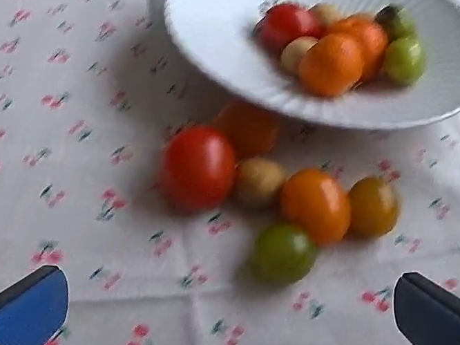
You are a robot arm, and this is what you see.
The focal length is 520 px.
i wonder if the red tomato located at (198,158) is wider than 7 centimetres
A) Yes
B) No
B) No
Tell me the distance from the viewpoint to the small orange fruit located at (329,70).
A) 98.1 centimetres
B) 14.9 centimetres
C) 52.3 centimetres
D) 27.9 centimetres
D) 27.9 centimetres
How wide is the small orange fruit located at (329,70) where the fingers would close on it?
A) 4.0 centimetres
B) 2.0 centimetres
A) 4.0 centimetres
